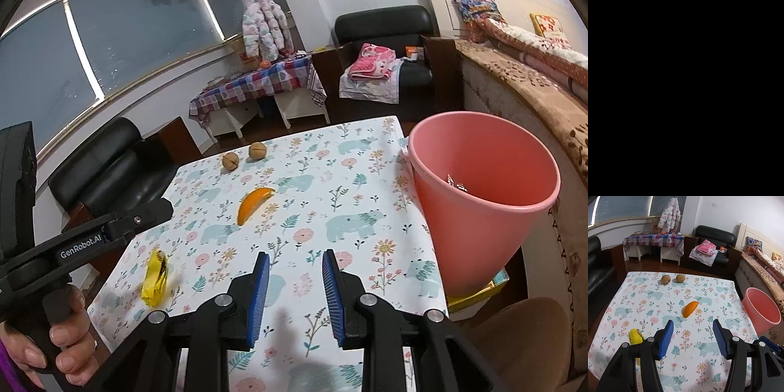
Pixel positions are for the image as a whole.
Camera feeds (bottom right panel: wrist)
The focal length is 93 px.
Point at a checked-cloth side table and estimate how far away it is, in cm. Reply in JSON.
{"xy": [652, 241], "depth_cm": 124.9}
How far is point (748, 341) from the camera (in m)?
0.225
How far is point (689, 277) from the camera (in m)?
0.400
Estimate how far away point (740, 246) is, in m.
1.532
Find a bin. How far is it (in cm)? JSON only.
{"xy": [762, 310], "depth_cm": 41.1}
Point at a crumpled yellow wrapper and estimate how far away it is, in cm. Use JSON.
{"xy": [635, 337], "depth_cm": 16.5}
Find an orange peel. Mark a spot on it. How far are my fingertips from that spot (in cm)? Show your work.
Where the fingertips would meet: pixel (693, 322), depth ~ 13.1 cm
Orange peel: pixel (690, 309), depth ~ 26.3 cm
Ahead = object depth - fingertip depth = 26.3 - 13.1 = 13.2 cm
Right of the fingertips ~ -1.0 cm
Down from the fingertips ~ -0.4 cm
Total distance = sqrt(ahead**2 + right**2 + down**2) = sqrt(13.2**2 + (-1.0)**2 + (-0.4)**2) = 13.2 cm
